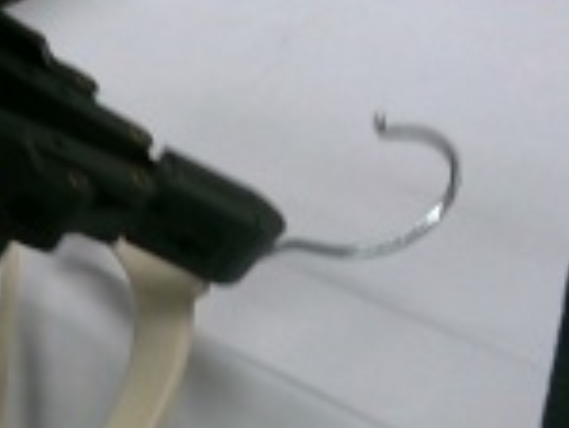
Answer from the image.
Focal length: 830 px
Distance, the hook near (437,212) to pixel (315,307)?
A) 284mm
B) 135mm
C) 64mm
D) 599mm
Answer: C
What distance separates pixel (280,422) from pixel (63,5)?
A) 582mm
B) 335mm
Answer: B
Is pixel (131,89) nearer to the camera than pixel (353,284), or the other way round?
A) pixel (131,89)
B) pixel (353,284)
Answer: B
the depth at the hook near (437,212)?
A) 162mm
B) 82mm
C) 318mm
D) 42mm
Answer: C
